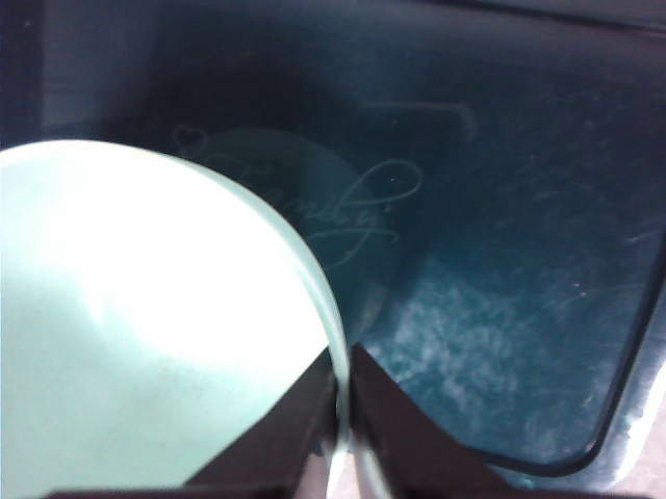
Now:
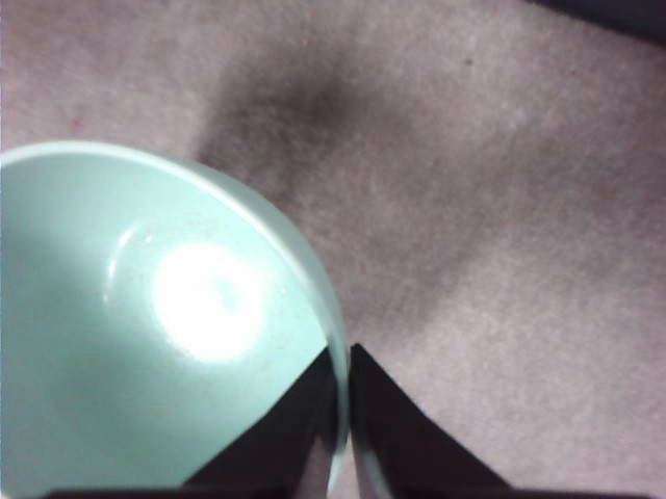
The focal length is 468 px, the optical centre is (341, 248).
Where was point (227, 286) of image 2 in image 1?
out of view
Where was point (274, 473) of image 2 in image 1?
on the gripper
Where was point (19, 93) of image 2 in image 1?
out of view
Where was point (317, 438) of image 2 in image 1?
on the gripper
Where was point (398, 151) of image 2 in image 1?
out of view
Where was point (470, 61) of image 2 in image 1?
hidden
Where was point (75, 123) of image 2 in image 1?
out of view
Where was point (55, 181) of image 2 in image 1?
out of view
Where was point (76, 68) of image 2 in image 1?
out of view
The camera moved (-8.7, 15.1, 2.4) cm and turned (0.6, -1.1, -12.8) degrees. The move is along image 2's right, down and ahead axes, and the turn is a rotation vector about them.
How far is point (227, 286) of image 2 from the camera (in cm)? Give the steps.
Same point in image 1: out of view, so can't triangulate
Depth: about 16.3 cm
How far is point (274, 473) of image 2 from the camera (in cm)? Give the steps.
Same point in image 1: it moves with the camera, so can't triangulate
Depth: about 7.0 cm
